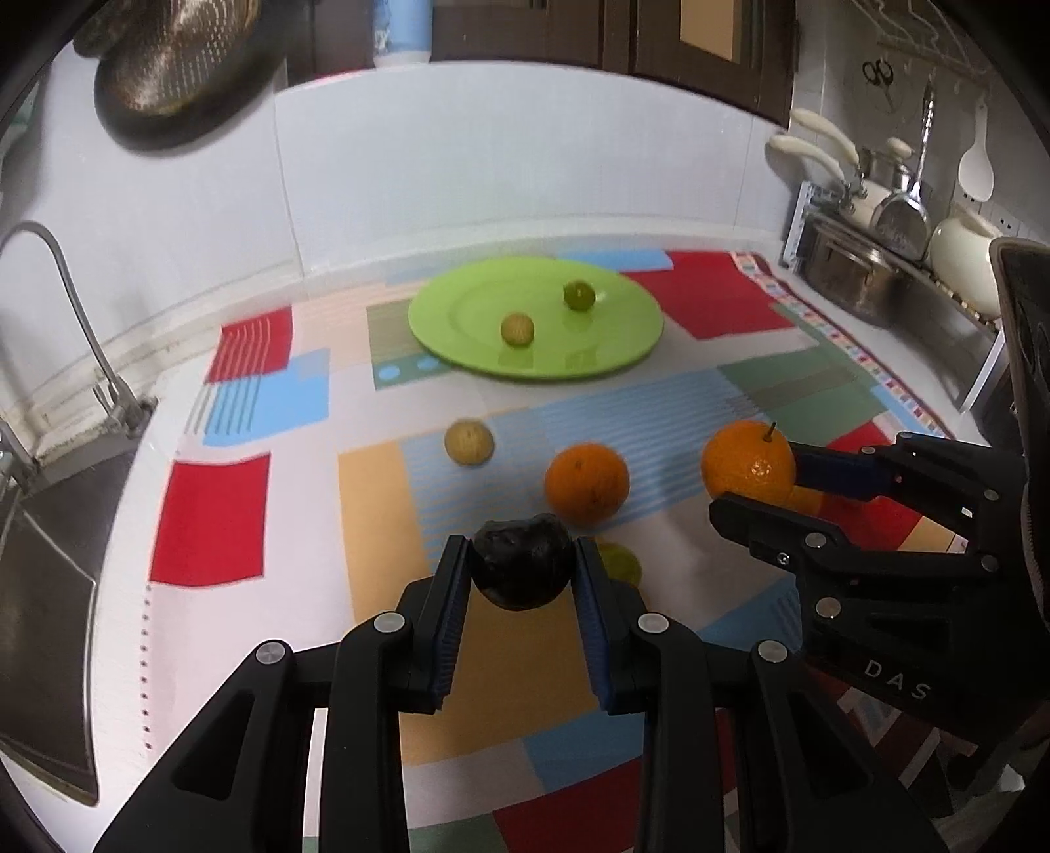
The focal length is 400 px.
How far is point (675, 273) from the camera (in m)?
0.43
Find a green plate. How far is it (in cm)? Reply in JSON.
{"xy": [457, 315], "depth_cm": 33.5}
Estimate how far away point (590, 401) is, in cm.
26.9
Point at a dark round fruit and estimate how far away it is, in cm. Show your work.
Pixel: (526, 563)
Opposite edges: (472, 571), (574, 555)
Span in the image = sqrt((574 - 472)^2 + (571 - 555)^2) = 103 px
Real span ≈ 2.9 cm
Depth = focal length * real span / span in the image = 400 * 2.9 / 103 = 11.3 cm
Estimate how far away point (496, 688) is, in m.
0.14
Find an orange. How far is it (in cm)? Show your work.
Pixel: (588, 481)
Opposite edges: (557, 454), (615, 512)
Span in the image = sqrt((615 - 557)^2 + (512 - 454)^2) = 82 px
Real span ≈ 3.9 cm
Depth = focal length * real span / span in the image = 400 * 3.9 / 82 = 19.0 cm
